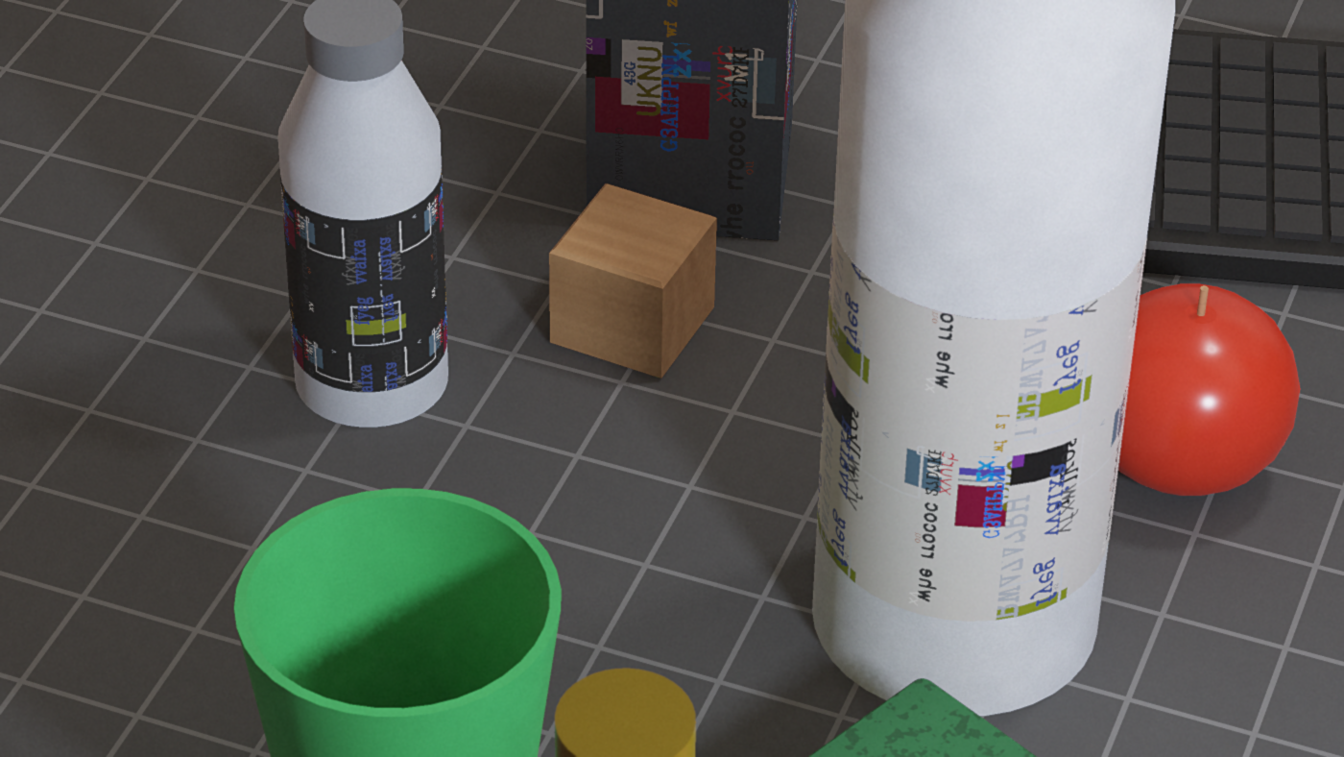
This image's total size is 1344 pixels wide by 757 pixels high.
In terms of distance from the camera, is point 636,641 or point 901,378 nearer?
point 901,378

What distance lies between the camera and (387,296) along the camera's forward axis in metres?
1.17

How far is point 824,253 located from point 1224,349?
179mm

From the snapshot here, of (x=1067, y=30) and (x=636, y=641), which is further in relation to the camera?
(x=636, y=641)

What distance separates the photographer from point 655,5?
3.985ft

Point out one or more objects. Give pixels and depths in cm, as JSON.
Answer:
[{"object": "bottle", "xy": [363, 222], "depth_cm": 114.4}]

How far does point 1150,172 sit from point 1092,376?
0.06 meters

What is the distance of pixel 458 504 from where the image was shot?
1011 millimetres

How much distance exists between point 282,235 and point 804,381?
193mm

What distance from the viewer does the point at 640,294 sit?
1198 millimetres

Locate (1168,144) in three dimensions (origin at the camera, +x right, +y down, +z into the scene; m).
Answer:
(0.174, -0.082, 1.292)

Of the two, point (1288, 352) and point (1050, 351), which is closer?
point (1050, 351)

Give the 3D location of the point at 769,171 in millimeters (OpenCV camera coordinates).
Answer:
(33, -70, 1255)

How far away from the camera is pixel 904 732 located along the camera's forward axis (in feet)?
3.42

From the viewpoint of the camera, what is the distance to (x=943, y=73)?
3.135 feet

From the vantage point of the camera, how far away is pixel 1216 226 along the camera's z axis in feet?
4.14

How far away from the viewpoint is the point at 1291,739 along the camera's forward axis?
1099mm

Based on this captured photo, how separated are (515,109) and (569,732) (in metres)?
0.58
